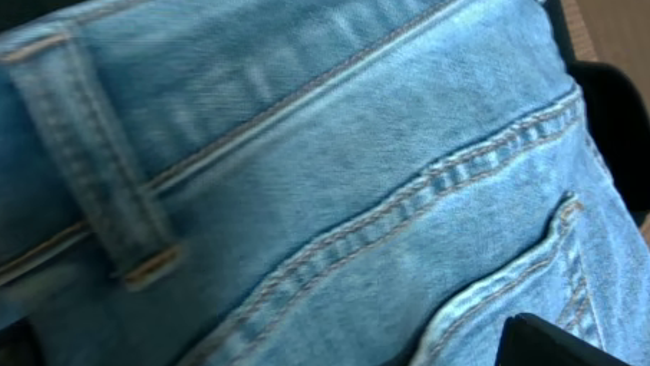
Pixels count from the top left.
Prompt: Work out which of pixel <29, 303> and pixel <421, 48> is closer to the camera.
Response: Pixel <29, 303>.

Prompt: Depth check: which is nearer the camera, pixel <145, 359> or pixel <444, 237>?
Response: Pixel <145, 359>.

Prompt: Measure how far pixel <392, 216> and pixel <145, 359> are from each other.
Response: 67 mm.

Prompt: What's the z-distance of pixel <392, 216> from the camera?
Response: 121 mm.

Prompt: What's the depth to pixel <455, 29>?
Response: 134 mm.

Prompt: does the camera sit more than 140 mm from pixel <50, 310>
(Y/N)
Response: N.

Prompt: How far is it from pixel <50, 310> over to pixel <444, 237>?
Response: 97 mm.

